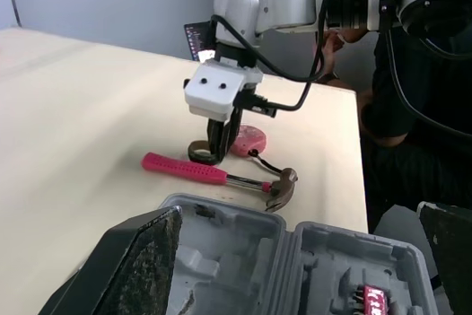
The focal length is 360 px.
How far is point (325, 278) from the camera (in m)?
0.288
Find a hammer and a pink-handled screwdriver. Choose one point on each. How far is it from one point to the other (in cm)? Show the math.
Hammer: at (281, 190), depth: about 38.5 cm
Pink-handled screwdriver: at (187, 170), depth: about 40.1 cm
Offset in the image plane: about 10.8 cm
Depth offset = 40.1 - 38.5 = 1.6 cm
Total distance = sqrt(offset in the image plane^2 + depth offset^2) = sqrt(10.8^2 + 1.6^2) = 10.9 cm
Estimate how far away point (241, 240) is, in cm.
32.3
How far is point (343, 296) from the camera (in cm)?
28.0
